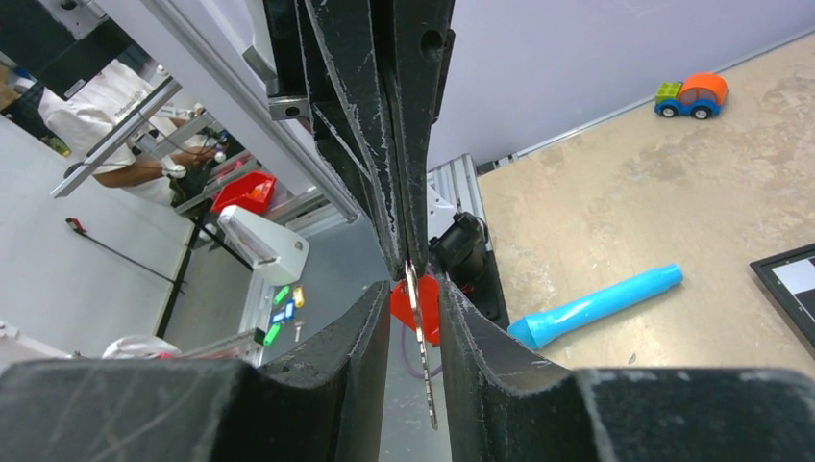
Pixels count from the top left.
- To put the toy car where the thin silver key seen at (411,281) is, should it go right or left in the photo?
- Left
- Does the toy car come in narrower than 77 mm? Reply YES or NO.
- YES
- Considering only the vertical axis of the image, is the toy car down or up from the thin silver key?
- Up
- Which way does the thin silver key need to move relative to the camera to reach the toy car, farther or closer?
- Farther
